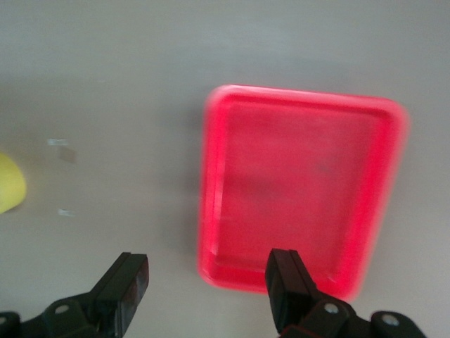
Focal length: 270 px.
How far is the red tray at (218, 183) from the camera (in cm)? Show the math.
Actual span ≈ 26.8 cm
Opposite edges: (201, 185), (385, 201)
Span in pixels = √((385 - 201)² + (201 - 185)²) = 185 px
Depth = focal length × actual span / span in pixels = 270 × 26.8 / 185 = 39.1 cm
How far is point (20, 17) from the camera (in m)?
0.39
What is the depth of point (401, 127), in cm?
35.4
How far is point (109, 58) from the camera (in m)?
0.40
